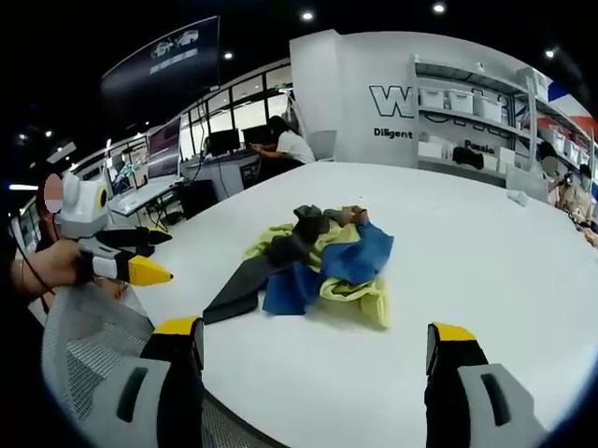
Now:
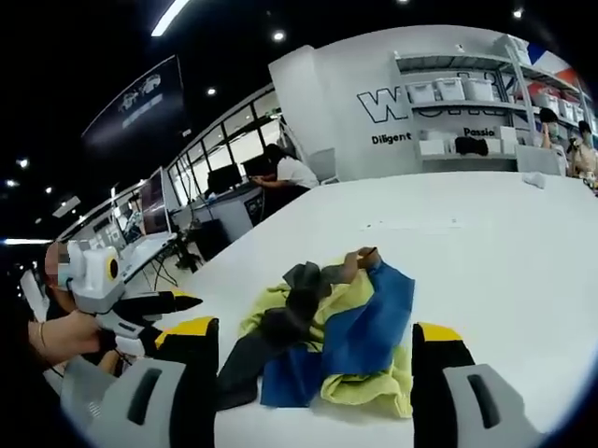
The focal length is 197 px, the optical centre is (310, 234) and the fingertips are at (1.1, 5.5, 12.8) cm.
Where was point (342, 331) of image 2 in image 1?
[337, 253]
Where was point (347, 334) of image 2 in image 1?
[340, 255]
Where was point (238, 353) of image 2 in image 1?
[242, 272]
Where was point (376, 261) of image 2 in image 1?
[364, 220]
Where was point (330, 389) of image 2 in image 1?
[327, 290]
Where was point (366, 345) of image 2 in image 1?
[355, 264]
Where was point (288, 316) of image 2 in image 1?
[294, 240]
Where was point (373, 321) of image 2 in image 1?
[360, 253]
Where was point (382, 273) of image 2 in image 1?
[368, 229]
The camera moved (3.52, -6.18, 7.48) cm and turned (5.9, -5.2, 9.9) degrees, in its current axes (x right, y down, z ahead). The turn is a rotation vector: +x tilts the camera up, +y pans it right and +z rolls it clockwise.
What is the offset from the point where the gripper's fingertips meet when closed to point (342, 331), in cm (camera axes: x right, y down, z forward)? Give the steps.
In image 1: (337, 253)
Lens distortion: too large to triangulate
Estimated depth ≈ 19.6 cm
Right of the camera ≈ 3.5 cm
Down from the camera ≈ 10.8 cm
Offset = (right, down, depth) - fingertips = (3.5, 10.8, 19.6) - (1.1, 5.5, 12.8) = (2.4, 5.3, 6.8) cm
Between the fingers? no
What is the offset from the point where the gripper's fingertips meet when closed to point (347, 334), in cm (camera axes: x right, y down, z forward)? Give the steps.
In image 1: (340, 255)
Lens distortion: too large to triangulate
Estimated depth ≈ 19.2 cm
Right of the camera ≈ 4.0 cm
Down from the camera ≈ 10.9 cm
Offset = (right, down, depth) - fingertips = (4.0, 10.9, 19.2) - (1.1, 5.5, 12.8) = (2.9, 5.4, 6.4) cm
Between the fingers? no
